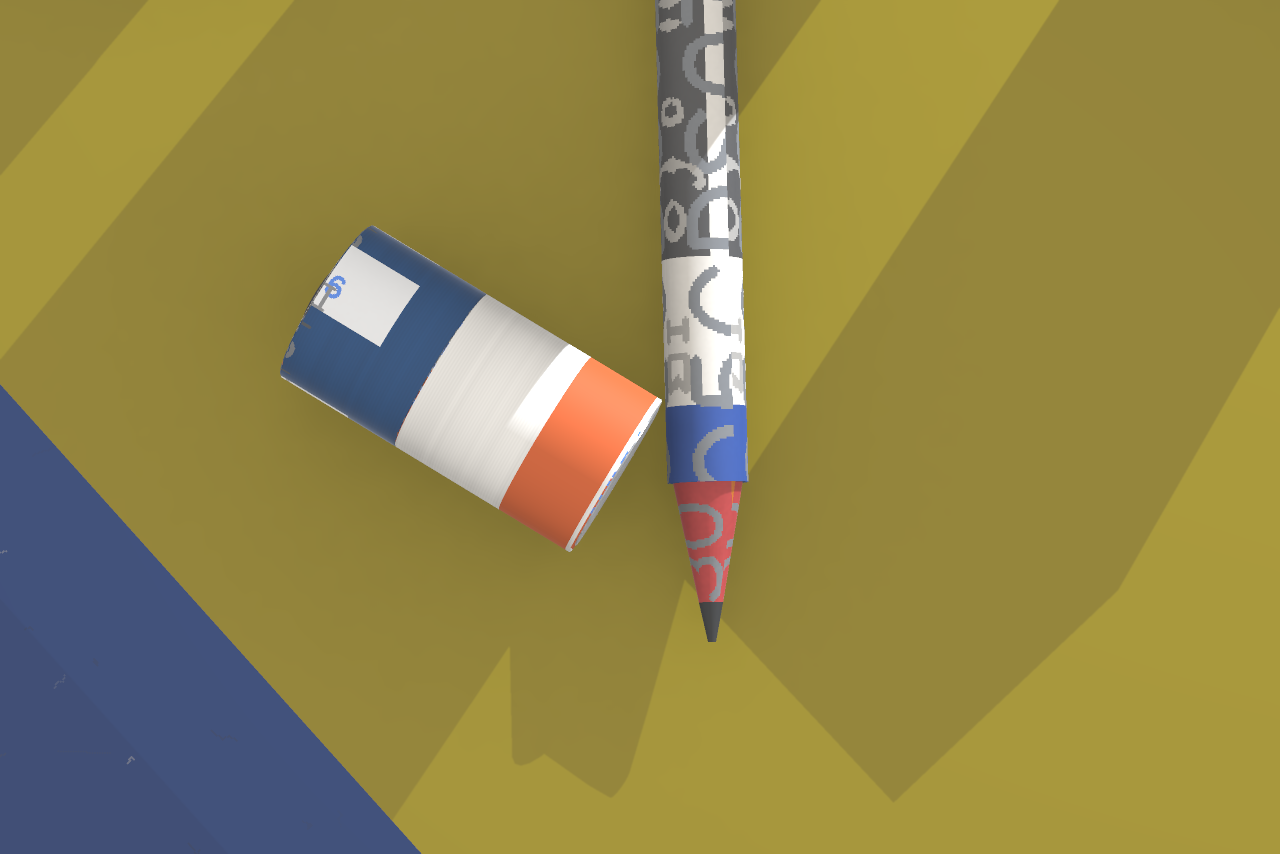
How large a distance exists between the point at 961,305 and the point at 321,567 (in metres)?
0.10

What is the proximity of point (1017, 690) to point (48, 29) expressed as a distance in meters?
0.18

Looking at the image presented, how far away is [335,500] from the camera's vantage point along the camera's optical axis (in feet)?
1.51

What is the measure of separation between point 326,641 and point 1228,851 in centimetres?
13.8

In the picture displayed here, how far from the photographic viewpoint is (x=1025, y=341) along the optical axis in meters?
0.46

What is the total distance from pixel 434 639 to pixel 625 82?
3.50 inches

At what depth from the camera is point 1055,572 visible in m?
0.46

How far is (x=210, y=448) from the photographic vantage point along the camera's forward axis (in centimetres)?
46.0

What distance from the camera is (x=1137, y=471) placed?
1.509 feet

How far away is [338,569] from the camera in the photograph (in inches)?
18.06

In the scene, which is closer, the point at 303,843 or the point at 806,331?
the point at 806,331

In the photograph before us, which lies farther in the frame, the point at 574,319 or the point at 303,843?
the point at 303,843

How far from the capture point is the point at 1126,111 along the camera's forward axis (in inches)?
18.24

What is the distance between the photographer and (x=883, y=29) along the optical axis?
0.46 metres

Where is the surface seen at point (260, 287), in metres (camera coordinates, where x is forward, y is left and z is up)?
(0.461, 0.057, 0.021)

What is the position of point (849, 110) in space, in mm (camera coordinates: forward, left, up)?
(463, -32, 48)
